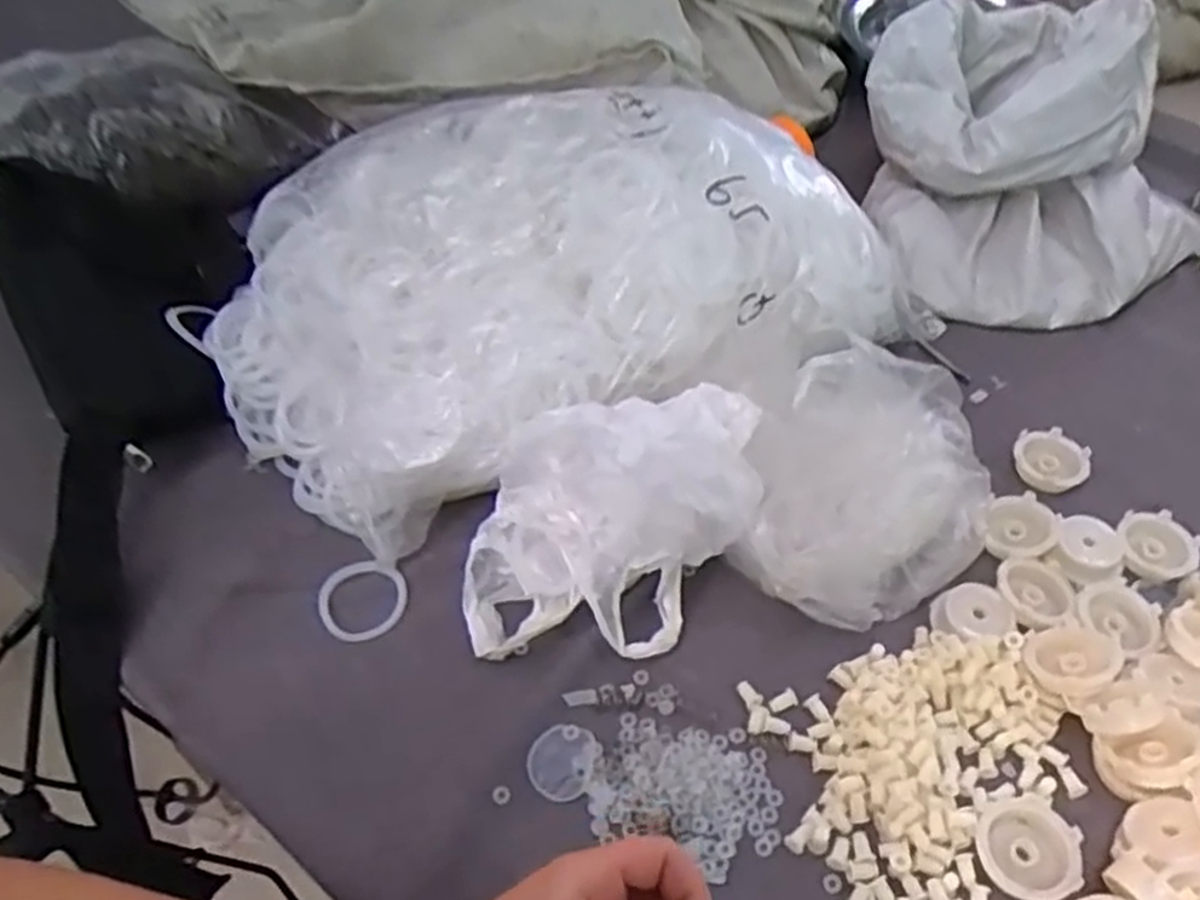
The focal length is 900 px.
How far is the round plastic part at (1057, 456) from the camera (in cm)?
66.7
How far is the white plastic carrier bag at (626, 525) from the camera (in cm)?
52.2
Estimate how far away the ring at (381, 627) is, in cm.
55.3
